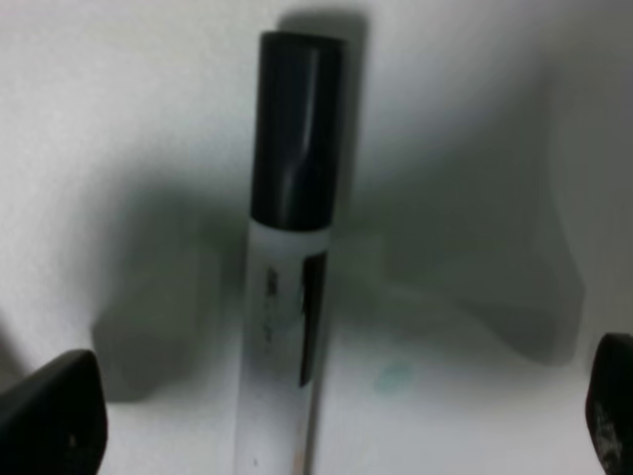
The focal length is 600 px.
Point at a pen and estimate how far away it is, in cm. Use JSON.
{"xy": [300, 64], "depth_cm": 8.8}
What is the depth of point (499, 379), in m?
0.128
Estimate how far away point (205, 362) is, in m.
0.123
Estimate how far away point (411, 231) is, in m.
0.114
